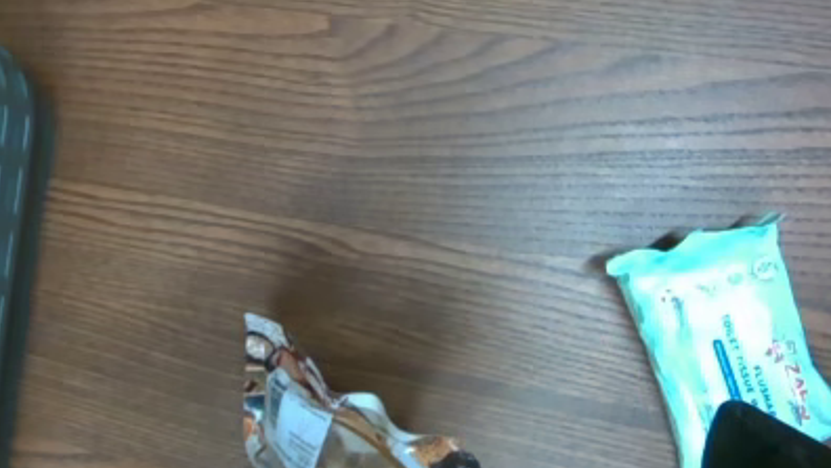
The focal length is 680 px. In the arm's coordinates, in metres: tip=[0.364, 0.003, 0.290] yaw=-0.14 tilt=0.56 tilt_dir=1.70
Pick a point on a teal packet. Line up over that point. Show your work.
Teal packet: at (706, 290)
Spot straight below the gripper: (418, 305)
Gap right in the image ≈ 0.140 m
Gap up in the image ≈ 0.012 m
Image right, in the arm's axes = (cos(yaw), sin(yaw)) = (cos(-0.14), sin(-0.14)) = (0.990, -0.140)
Image up, in the arm's axes = (-sin(yaw), cos(yaw)) = (0.140, 0.990)
Move = gap right × image right + gap up × image up = 0.140 × (0.990, -0.140) + 0.012 × (0.140, 0.990) = (0.140, -0.008) m
New position = tip + move = (0.364, 0.003) + (0.140, -0.008) = (0.504, -0.005) m
Length of the move = √(0.140² + (-0.008)²) = 0.140 m
Already lined up (within 0.02 m)? 0.140 ≥ 0.02, so no
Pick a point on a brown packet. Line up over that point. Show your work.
Brown packet: at (343, 466)
Spot straight below the gripper: (418, 305)
Gap right in the image ≈ -0.031 m
Gap up in the image ≈ -0.070 m
Image right, in the arm's axes = (cos(yaw), sin(yaw)) = (cos(-0.14), sin(-0.14)) = (0.990, -0.140)
Image up, in the arm's axes = (-sin(yaw), cos(yaw)) = (0.140, 0.990)
Move = gap right × image right + gap up × image up = -0.031 × (0.990, -0.140) + (-0.070) × (0.140, 0.990) = (-0.040, -0.065) m
New position = tip + move = (0.364, 0.003) + (-0.040, -0.065) = (0.324, -0.062) m
Length of the move = √((-0.040)² + (-0.065)²) = 0.076 m
Already lined up (within 0.02 m)? 0.076 ≥ 0.02, so no
